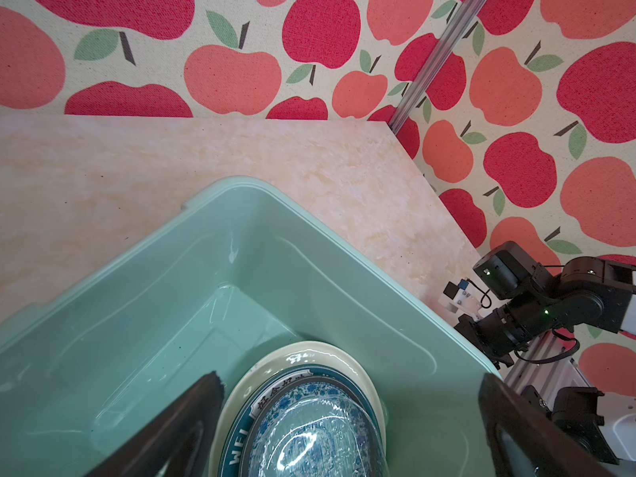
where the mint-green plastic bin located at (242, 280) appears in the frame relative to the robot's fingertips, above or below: Above.
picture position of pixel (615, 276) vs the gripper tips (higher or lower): Higher.
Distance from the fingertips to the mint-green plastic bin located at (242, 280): 327 mm.
